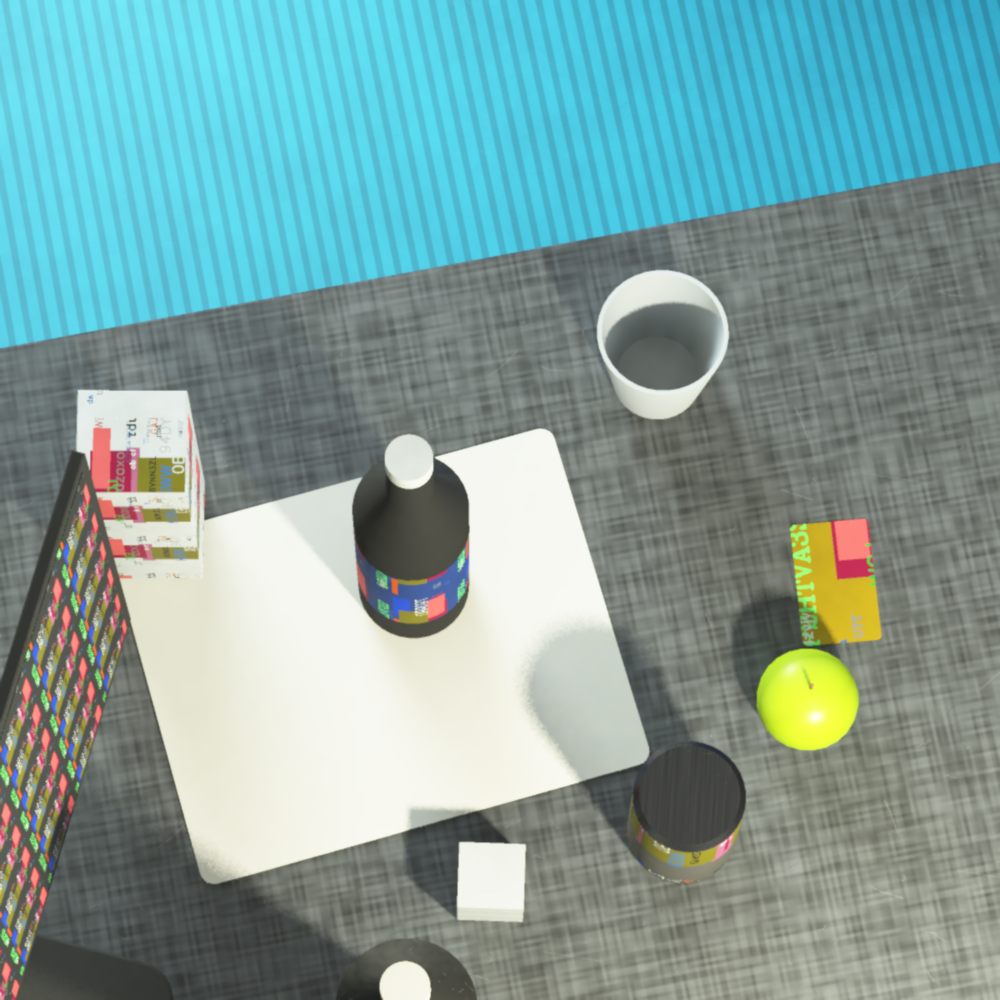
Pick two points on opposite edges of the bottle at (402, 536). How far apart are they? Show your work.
True size ~ 7.4 cm
Edge pixels: (354, 536), (469, 536)
Size in the image = 469 - 354 = 115 px
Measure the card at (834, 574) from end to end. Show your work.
True size ~ 8.5 cm
Edge pixels: (828, 522), (842, 642)
Size in the image = sqrt((842 - 828)**2 + (642 - 522)**2) = 121 px
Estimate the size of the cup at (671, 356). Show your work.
True size ~ 9.5 cm
Edge pixels: (641, 274), (689, 405)
Size in the image = sqrt((689 - 641)**2 + (405 - 274)**2) = 140 px
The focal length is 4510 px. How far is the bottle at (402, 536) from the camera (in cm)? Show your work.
Depth = focal length * true size / size in the image = 4510 * 7.4 / 115 = 290.2 cm
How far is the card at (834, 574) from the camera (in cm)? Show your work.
Depth = focal length * true size / size in the image = 4510 * 8.5 / 121 = 316.8 cm
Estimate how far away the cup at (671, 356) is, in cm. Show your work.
Depth = focal length * true size / size in the image = 4510 * 9.5 / 140 = 306.0 cm
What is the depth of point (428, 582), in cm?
294.2
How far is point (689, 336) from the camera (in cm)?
311.4
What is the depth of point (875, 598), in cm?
308.7
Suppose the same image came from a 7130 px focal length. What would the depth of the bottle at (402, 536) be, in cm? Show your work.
Depth = focal length * true size / size in the image = 7130 * 7.4 / 115 = 458.8 cm
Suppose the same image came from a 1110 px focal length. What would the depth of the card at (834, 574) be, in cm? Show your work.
Depth = focal length * true size / size in the image = 1110 * 8.5 / 121 = 78.0 cm
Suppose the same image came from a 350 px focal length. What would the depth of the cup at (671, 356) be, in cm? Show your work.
Depth = focal length * true size / size in the image = 350 * 9.5 / 140 = 23.8 cm
